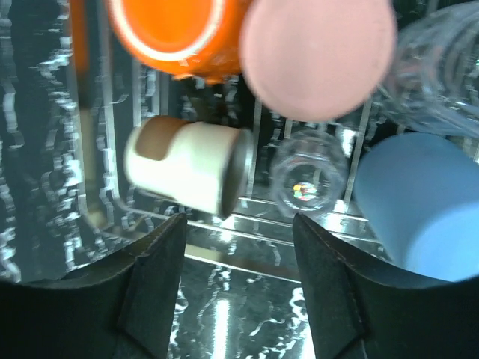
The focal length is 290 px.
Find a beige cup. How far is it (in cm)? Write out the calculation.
Location: (195, 164)
Endpoints: (176, 200), (197, 122)
Size in the image = √((197 - 176)² + (200 - 122)²) = 81 px
True size ≈ 6.3 cm
Depth = focal length × true size / size in the image = 290 × 6.3 / 81 = 22.6 cm
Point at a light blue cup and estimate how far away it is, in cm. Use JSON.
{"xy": [416, 186], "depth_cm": 15.3}
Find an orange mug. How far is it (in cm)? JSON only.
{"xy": [183, 39], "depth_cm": 17.1}
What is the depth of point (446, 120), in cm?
15.1
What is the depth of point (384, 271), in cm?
7.7
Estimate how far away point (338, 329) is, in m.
0.08
